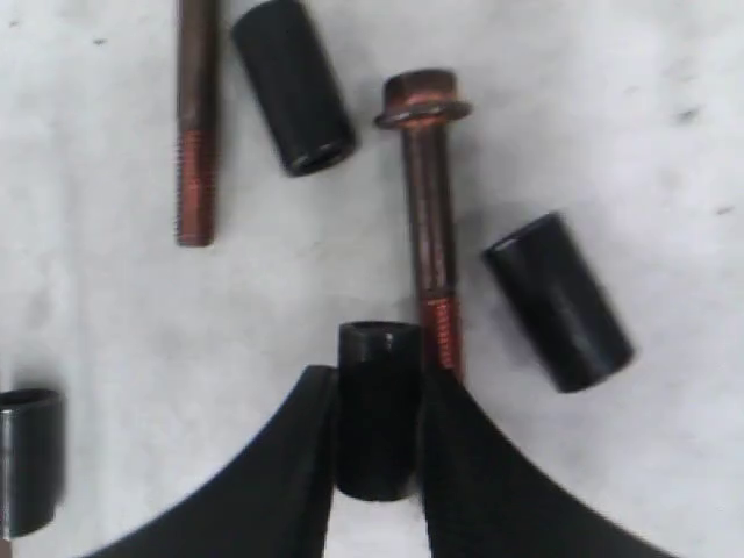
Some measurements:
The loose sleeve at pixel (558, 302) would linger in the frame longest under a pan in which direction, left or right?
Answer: Right
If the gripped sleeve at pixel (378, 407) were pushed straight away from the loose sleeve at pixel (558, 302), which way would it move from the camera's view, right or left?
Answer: Left
